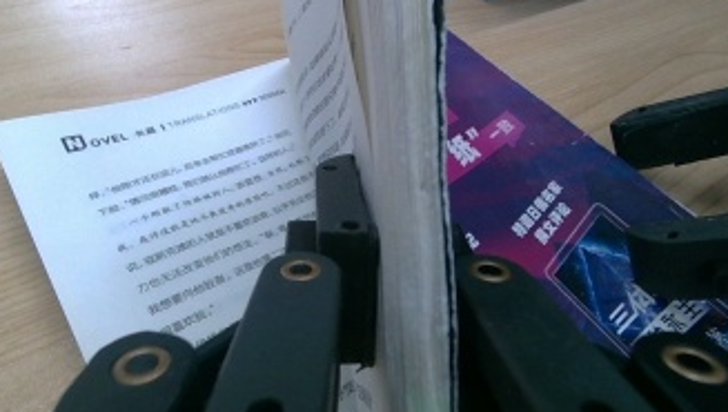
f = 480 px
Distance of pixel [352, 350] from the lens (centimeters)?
8.5 centimeters
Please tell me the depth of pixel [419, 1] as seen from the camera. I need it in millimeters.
65 millimeters
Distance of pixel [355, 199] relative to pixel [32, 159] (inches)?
4.3 inches
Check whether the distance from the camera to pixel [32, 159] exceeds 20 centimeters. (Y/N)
N
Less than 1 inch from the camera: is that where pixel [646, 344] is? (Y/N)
N
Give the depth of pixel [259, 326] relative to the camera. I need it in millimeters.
63 millimeters
